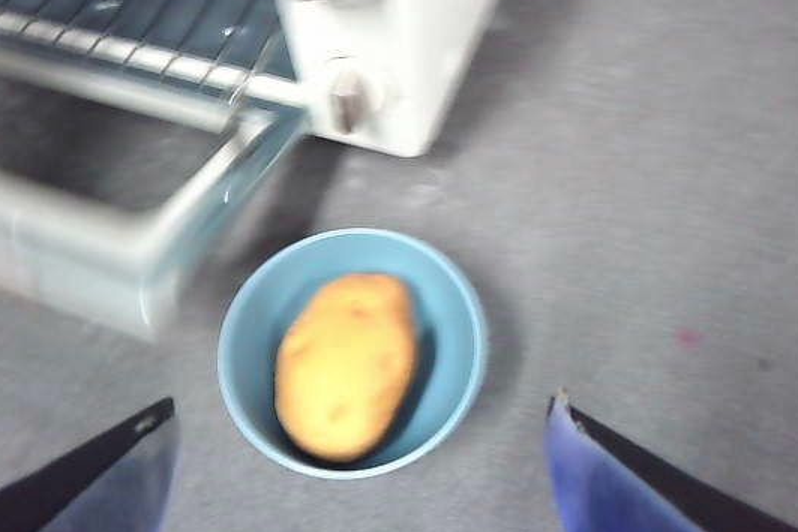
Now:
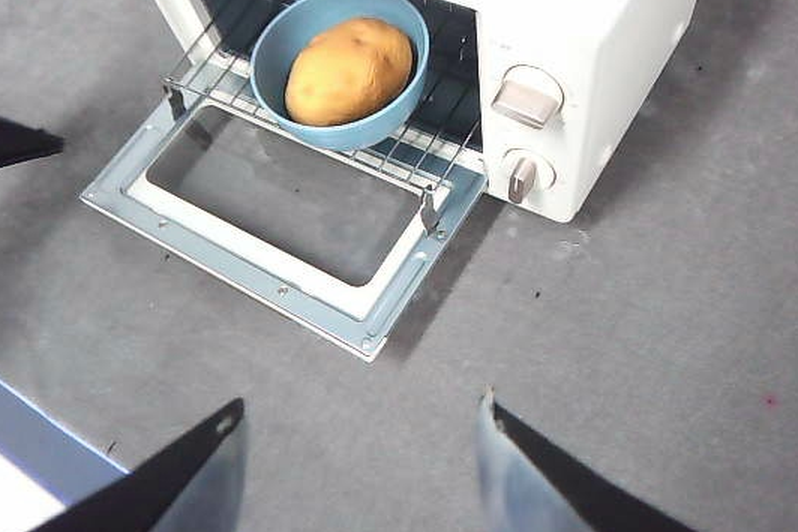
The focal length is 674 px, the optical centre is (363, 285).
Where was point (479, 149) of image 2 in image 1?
[292, 77]
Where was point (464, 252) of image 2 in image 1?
[299, 213]
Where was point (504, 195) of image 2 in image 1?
[332, 126]
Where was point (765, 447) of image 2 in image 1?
[690, 396]
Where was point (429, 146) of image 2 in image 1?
[233, 80]
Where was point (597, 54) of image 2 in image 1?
out of view
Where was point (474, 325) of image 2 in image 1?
hidden
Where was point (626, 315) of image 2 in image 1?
[502, 261]
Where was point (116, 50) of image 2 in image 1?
out of view
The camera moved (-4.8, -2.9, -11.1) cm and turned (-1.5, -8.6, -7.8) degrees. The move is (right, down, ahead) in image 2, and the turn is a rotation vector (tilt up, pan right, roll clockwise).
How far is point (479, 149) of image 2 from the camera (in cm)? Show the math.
In image 1: (292, 77)
Lens distortion: small
Corrected for the turn = (292, 77) rotated by (1.5, 8.6, 7.8) degrees = (423, 57)
Disparity in y = 57 − 149 = -92 px
Pixels from centre = 57 − 285 = -228 px
Depth = (focal length × move down − pixels from centre × move ahead) / disparity = (674 × (-2.9) − (-228) × (-11.1)) / (-92) = (-1954.6 − 2530.8) / (-92) = -4485.4 / (-92) = 48.8 cm
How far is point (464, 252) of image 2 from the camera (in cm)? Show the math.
In image 1: (299, 213)
Lens distortion: small
Corrected for the turn = (299, 213) rotated by (1.5, 8.6, 7.8) degrees = (412, 194)
Disparity in y = 194 − 252 = -58 px
Pixels from centre = 194 − 285 = -91 px
Depth = (focal length × move down − pixels from centre × move ahead) / disparity = (674 × (-2.9) − (-91) × (-11.1)) / (-58) = (-1954.6 − 1010.1) / (-58) = -2964.7 / (-58) = 51.1 cm
